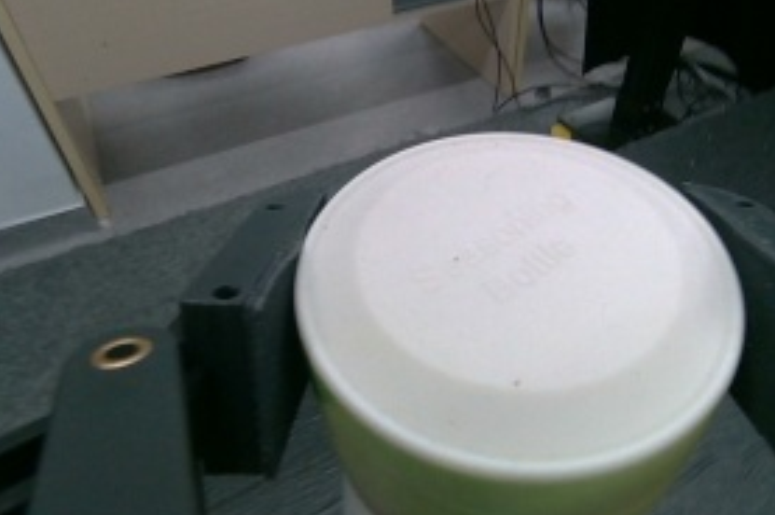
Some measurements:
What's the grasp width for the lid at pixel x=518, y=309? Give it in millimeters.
about 55 millimeters

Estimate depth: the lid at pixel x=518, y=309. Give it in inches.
about 3 inches

